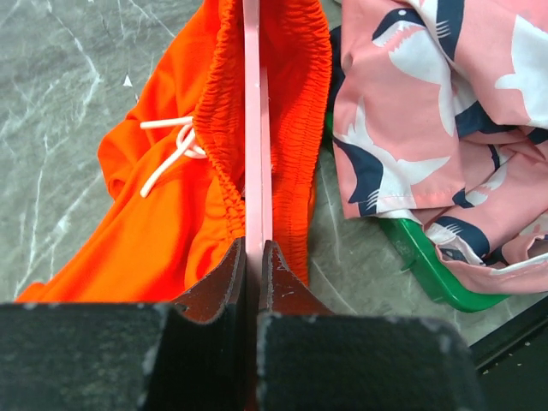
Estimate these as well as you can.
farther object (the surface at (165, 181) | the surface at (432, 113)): the surface at (165, 181)
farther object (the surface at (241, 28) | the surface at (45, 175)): the surface at (45, 175)
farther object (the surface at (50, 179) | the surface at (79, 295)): the surface at (50, 179)
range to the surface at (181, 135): 29 centimeters
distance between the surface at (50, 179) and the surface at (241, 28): 29 centimeters
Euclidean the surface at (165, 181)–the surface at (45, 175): 16 centimeters
